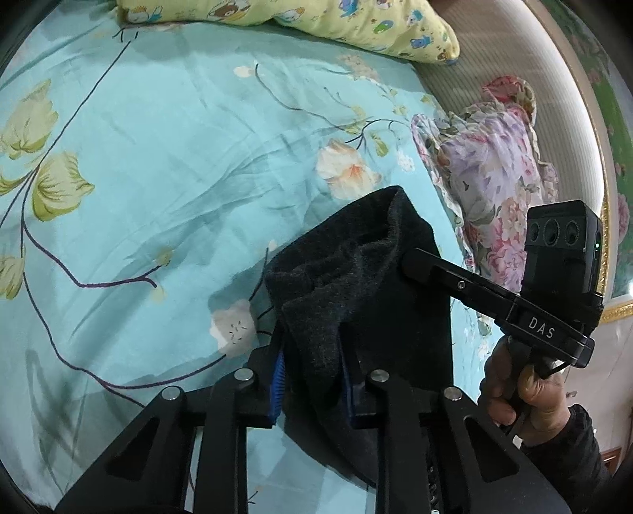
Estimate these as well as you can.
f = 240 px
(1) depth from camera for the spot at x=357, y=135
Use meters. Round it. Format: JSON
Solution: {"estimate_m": 0.18}
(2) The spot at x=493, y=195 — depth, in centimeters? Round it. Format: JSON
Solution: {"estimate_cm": 30}
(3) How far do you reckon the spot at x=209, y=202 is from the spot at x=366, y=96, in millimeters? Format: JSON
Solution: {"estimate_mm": 228}
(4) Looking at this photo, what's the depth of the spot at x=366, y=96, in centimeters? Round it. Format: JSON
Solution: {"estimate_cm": 22}
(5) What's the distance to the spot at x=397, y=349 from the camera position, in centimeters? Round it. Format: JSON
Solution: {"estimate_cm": 13}
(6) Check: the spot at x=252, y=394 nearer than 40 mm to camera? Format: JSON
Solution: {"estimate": false}
